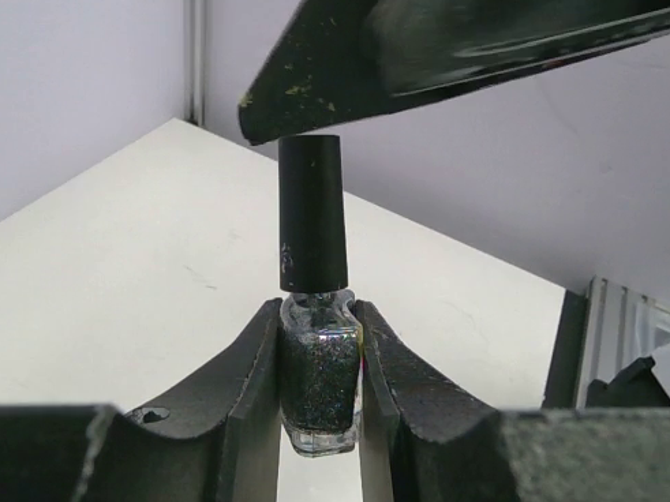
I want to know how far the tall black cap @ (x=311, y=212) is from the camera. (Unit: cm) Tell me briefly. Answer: Roughly 12.5 cm from the viewpoint.
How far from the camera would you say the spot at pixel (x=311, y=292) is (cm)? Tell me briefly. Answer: 12.7 cm or so.
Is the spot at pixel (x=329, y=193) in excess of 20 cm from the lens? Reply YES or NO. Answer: NO
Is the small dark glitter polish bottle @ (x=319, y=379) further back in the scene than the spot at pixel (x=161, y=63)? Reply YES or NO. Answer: NO
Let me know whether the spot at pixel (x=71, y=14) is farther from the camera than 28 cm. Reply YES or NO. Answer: YES
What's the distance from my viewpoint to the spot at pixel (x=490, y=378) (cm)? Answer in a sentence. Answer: The spot at pixel (x=490, y=378) sits about 64.5 cm away.
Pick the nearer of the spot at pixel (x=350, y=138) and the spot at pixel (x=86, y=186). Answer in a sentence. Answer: The nearer one is the spot at pixel (x=86, y=186).
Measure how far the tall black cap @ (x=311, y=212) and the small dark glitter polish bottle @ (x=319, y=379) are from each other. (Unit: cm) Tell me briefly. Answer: Around 3.8 cm.
